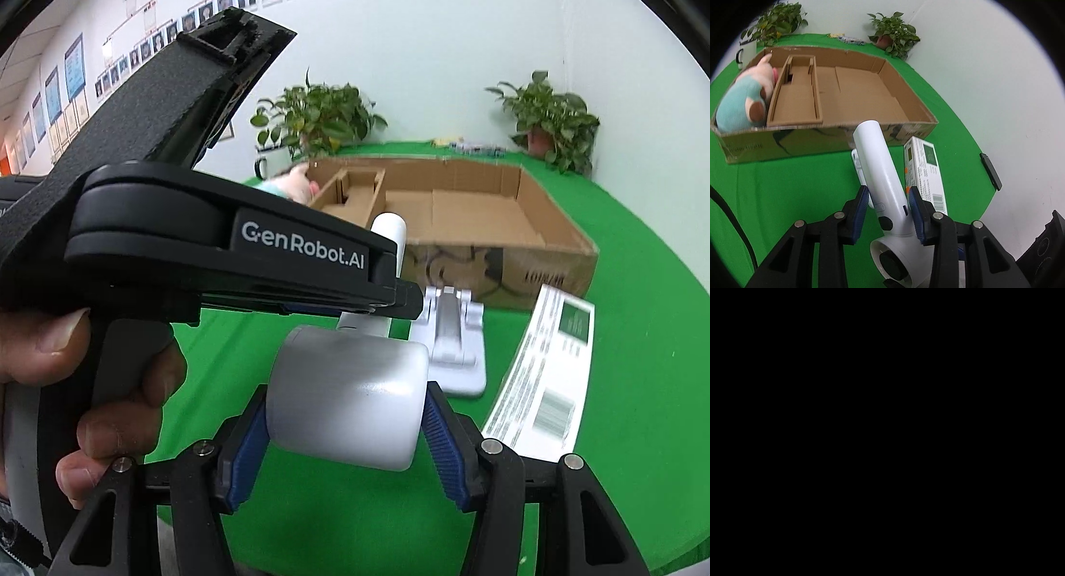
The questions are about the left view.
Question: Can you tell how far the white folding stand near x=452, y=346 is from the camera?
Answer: 21.4 cm.

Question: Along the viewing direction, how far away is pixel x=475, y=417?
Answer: 18.7 cm.

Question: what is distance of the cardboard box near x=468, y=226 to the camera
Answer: 41.3 cm.

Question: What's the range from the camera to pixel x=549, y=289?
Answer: 23.9 cm.

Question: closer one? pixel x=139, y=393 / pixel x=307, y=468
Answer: Pixel x=139, y=393.

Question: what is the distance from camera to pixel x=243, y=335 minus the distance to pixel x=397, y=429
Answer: 18.2 cm.

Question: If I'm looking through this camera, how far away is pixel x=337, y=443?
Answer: 9.8 cm.

